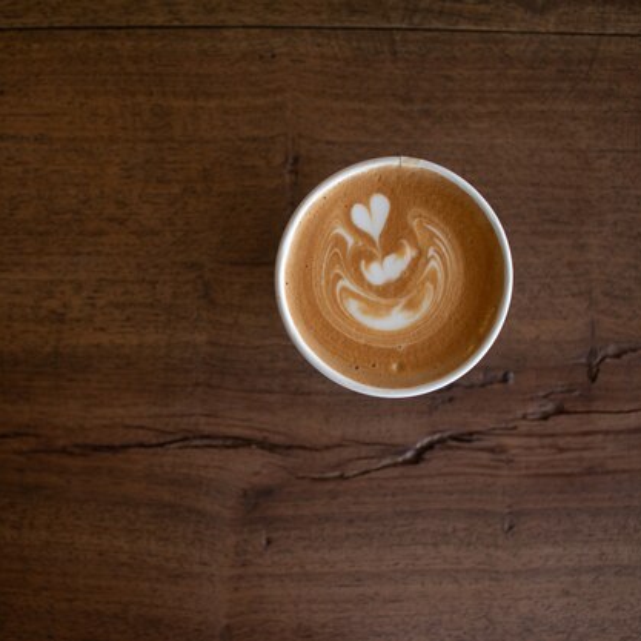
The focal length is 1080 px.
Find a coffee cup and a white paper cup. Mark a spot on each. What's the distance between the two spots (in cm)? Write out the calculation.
Coffee cup: at (392, 277), depth ≈ 39.8 cm
White paper cup: at (286, 254), depth ≈ 39.4 cm
Gap in the image plane ≈ 4.0 cm
Depth gap = 39.8 − 39.4 = 0.4 cm
Total distance = √(gap in the image plane² + depth gap²) = √(4.0² + 0.4²) = 4.0 cm
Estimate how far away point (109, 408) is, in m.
0.418
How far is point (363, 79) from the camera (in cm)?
42.1
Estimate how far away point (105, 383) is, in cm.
41.8
